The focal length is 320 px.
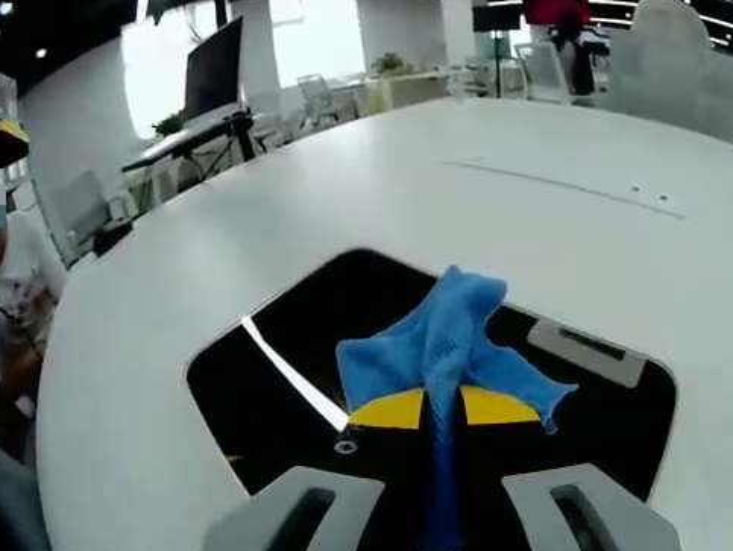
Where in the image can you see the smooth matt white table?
(710,287)

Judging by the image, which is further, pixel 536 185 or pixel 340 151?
pixel 340 151

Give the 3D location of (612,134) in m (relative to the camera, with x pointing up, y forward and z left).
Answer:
(0.256, 0.411, -0.437)

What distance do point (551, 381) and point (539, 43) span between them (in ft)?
6.36

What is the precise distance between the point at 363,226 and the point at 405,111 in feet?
2.21

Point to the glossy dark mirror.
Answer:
(286, 378)

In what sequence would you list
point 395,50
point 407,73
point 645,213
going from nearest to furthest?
point 645,213 < point 407,73 < point 395,50

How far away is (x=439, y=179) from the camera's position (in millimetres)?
337

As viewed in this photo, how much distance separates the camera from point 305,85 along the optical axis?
3447mm

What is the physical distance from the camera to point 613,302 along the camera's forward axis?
0.477 ft

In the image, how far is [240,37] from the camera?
536mm

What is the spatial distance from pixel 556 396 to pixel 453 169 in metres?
0.31

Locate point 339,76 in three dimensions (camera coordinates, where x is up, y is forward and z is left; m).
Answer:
(3.170, 4.454, 0.575)

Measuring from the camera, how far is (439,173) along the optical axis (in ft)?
1.16

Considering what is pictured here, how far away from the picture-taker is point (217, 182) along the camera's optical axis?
0.56 metres

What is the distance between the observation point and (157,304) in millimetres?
253

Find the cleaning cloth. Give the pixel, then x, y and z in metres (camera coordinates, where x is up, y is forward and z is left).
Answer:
[442, 342], at (-0.027, 0.125, -0.030)

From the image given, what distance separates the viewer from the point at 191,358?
0.18m

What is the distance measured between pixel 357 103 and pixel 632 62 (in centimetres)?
414.1

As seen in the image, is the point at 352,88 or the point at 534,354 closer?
the point at 534,354
